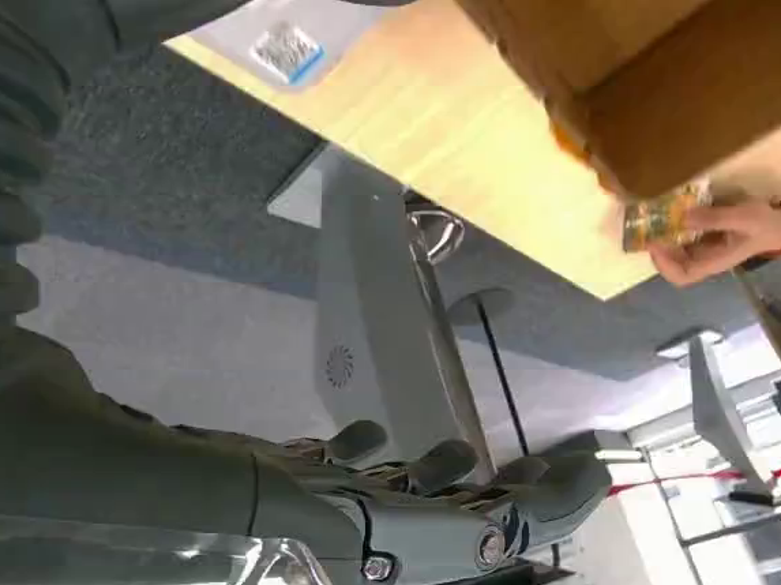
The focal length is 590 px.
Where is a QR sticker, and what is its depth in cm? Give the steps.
Position in the image: (288, 52)
Opposite edges: (264, 33), (309, 68)
Size in the image = sqrt((309 - 264)^2 + (68 - 33)^2) = 57 px
Real size: about 2.4 cm
Distance from the camera = focal length * real size / size in the image = 590 * 2.4 / 57 = 24.8 cm
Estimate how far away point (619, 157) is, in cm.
23.8
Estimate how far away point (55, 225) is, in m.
1.342
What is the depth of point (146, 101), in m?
1.115
